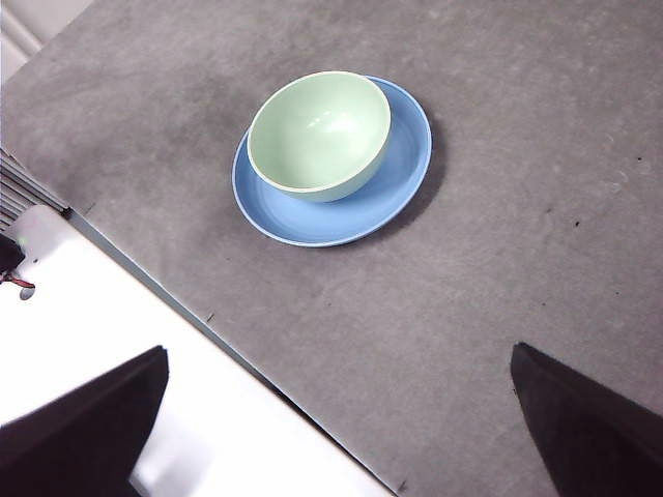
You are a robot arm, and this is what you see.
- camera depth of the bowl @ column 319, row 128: 18.7 inches
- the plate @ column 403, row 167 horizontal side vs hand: Right
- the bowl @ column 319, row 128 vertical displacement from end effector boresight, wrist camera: Up 0.5 inches
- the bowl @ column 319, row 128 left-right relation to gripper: Left
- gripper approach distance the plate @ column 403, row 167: 13.3 inches
